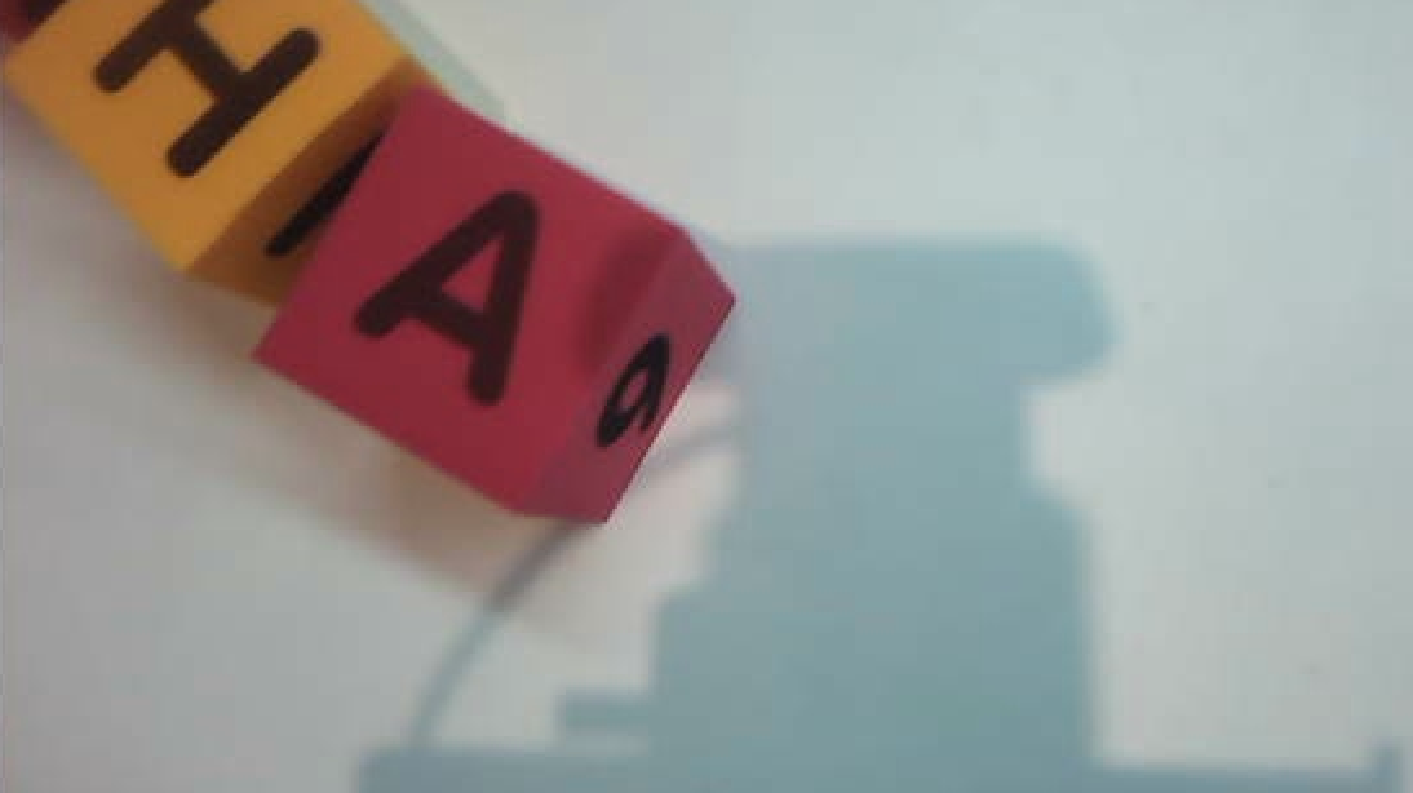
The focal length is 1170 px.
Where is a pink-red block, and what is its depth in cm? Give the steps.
Position in the image: (499, 311)
Edge pixels: (335, 216), (668, 410)
Apparent size = sqrt((668 - 335)^2 + (410 - 216)^2) = 385 px
Real size: about 6.5 cm
Depth = focal length * real size / apparent size = 1170 * 6.5 / 385 = 19.8 cm
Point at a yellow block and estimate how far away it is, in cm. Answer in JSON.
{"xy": [213, 76], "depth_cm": 18.9}
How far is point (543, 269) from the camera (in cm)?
18.1
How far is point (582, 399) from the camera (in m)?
0.179
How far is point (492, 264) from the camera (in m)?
0.182
